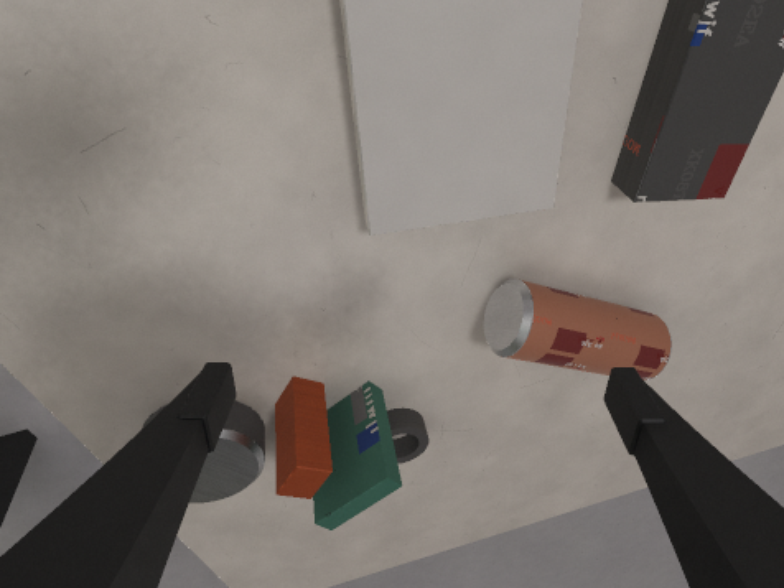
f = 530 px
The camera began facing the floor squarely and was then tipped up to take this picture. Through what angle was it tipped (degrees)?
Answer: 40
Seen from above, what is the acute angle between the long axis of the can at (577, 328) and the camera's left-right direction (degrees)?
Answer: 23
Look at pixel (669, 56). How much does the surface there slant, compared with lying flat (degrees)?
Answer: 90
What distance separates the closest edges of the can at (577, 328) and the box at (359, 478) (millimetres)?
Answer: 93
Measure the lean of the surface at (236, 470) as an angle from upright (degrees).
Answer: 90
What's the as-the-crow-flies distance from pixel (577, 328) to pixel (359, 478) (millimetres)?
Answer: 174
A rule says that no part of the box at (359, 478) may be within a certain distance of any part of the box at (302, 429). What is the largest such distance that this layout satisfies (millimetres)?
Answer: 13
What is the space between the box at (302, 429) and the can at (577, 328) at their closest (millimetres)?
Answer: 122
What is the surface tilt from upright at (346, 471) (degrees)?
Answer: 0
